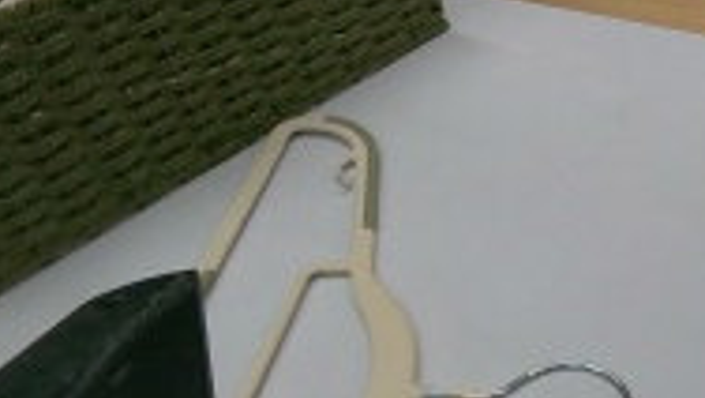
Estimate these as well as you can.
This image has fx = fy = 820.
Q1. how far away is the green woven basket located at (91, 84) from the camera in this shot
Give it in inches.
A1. 17.3 inches

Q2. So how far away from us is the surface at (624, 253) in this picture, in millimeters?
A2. 332 millimeters

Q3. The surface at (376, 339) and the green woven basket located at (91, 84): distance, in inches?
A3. 8.2 inches

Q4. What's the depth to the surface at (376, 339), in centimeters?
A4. 33.0 centimeters

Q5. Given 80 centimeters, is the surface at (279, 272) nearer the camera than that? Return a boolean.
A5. true

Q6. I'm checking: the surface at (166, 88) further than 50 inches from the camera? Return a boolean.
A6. false

